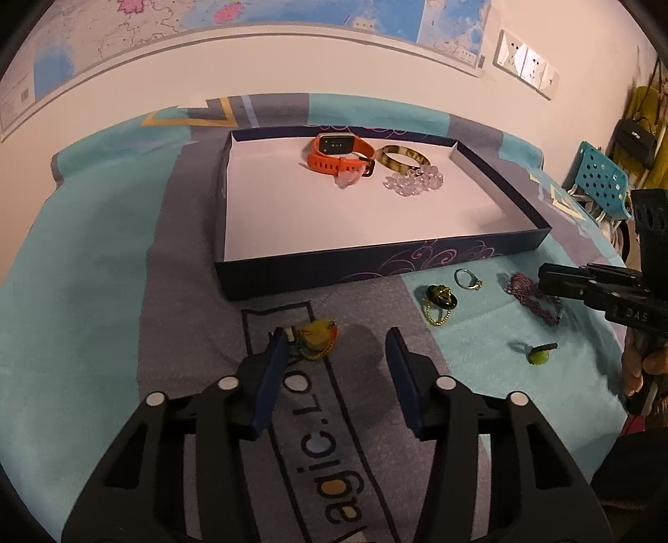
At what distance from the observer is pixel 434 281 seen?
16.7cm

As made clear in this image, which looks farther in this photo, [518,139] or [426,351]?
[518,139]

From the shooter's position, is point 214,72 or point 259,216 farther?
point 214,72

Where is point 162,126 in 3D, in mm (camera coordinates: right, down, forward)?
(-239, -197, 252)

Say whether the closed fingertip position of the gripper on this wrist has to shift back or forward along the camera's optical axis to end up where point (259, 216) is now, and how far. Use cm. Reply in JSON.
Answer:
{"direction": "forward", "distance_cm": 5.2}

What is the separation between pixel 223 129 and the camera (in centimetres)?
29.5

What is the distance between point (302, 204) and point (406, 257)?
0.094 meters

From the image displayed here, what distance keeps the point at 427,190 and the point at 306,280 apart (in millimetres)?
172

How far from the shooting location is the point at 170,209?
178 mm

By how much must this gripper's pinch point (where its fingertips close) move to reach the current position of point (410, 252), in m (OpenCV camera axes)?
(0.044, -0.045, 0.017)

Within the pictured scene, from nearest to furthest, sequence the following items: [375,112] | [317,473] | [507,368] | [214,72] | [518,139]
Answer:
1. [317,473]
2. [507,368]
3. [214,72]
4. [375,112]
5. [518,139]

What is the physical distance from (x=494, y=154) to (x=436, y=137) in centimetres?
27.2

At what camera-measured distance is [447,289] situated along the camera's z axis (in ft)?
0.495

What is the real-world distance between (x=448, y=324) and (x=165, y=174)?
0.951ft

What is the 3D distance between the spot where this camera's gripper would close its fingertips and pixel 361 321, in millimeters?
19

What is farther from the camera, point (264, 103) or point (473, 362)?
point (264, 103)

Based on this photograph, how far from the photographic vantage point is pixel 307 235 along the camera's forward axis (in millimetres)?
176

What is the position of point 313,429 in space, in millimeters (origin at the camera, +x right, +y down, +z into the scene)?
(-10, 72, 99)

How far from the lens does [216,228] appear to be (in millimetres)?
130

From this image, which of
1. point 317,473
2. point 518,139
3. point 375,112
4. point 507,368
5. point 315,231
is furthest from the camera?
point 518,139

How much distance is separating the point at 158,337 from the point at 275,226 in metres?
0.109

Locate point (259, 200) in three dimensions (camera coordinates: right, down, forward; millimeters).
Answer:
(-62, -56, 195)

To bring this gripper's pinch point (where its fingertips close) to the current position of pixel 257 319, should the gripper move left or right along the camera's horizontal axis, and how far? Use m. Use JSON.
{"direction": "left", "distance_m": 0.042}

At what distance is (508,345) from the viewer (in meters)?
0.141

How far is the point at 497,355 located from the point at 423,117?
38.9 centimetres

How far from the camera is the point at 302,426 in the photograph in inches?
3.92

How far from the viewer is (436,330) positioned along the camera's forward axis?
143 mm
